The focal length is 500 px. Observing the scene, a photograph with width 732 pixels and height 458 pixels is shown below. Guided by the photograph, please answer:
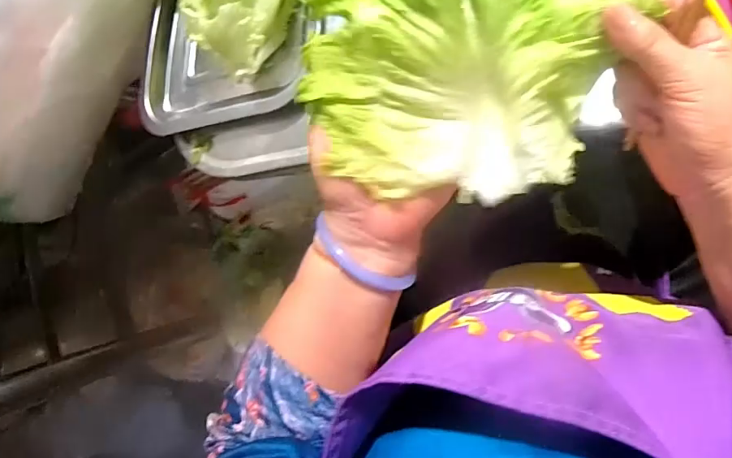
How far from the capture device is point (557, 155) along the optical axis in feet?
0.81

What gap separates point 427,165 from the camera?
0.27 metres

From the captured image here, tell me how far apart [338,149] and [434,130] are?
0.177 ft

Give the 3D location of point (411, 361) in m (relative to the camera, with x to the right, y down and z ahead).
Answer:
(0.017, 0.051, 0.190)

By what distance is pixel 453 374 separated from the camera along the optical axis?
18.0cm

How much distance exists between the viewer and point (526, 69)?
0.768ft

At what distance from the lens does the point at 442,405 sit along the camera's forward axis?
21.5 centimetres

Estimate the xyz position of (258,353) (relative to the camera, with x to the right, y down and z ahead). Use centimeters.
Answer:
(-7.6, 7.9, 32.4)

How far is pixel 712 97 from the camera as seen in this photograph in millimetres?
185

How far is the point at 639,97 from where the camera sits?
22.9 centimetres

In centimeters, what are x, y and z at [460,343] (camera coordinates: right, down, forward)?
(3.9, 4.8, 20.3)

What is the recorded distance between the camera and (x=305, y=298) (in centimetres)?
31.1

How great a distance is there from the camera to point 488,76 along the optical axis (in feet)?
0.81
